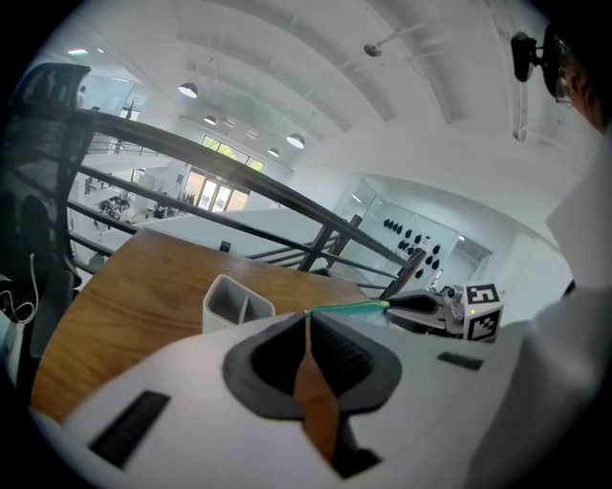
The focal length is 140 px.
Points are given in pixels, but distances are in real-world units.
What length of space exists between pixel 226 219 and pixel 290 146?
256.35 inches

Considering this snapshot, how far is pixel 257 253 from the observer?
2.352 m

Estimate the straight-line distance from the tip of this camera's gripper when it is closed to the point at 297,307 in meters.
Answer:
0.334

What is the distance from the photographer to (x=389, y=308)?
0.221 m

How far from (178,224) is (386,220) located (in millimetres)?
4957

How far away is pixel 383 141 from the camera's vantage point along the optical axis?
256.4 centimetres

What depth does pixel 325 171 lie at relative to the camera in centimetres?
442.5

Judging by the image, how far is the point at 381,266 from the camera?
12.683 ft

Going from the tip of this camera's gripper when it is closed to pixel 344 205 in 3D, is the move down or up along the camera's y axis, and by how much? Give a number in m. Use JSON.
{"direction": "up", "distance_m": 1.022}

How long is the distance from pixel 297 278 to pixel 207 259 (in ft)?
1.095

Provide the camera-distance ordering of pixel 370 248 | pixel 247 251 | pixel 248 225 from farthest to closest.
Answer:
pixel 247 251 > pixel 370 248 > pixel 248 225

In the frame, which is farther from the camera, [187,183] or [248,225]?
[187,183]

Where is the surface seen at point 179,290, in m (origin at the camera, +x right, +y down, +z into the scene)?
(-0.276, 0.107, 0.242)

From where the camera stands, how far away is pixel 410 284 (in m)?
3.071

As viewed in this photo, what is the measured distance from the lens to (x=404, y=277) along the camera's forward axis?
1.624 metres

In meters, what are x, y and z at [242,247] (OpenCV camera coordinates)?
(-1.042, 0.106, 2.213)

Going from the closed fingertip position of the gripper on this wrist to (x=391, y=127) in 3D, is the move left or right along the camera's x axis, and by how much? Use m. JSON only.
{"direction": "right", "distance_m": 1.893}

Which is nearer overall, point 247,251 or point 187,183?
point 247,251

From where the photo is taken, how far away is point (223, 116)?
3.955 metres

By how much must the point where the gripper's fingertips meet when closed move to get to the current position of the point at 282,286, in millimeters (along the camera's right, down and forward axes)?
(-90, 98, 359)

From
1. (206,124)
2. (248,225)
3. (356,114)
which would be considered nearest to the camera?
(248,225)

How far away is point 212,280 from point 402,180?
2868 millimetres

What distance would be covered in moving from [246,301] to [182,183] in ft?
26.843

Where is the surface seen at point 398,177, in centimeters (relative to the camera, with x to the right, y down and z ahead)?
(159.9, -112.7, 215.5)

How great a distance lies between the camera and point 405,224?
359.8 centimetres

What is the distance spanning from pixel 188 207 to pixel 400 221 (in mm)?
4598

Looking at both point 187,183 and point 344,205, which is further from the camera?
point 187,183
